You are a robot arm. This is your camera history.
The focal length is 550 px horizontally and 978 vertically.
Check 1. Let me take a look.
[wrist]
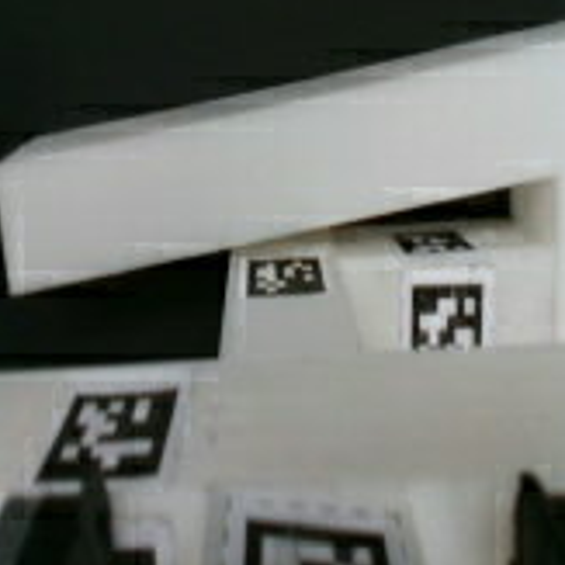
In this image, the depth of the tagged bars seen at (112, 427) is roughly 3.6 inches.
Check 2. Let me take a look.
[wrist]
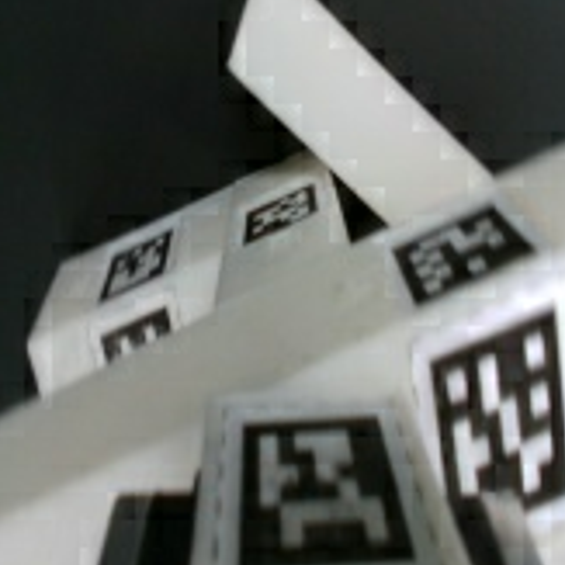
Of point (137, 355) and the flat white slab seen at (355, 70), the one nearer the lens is point (137, 355).
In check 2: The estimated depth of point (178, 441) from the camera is 3.7 inches.
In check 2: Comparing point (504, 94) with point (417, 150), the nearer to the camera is point (417, 150).
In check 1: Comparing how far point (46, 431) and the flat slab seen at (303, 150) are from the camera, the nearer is point (46, 431).
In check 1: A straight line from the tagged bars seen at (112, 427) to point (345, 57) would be 4.1 inches long.
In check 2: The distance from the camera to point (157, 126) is 7.1 inches.
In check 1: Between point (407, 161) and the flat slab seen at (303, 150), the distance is 1.1 inches.
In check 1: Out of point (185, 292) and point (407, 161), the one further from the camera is point (185, 292).
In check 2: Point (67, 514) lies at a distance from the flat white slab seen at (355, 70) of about 3.7 inches.
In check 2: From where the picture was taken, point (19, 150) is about 7.2 inches away.
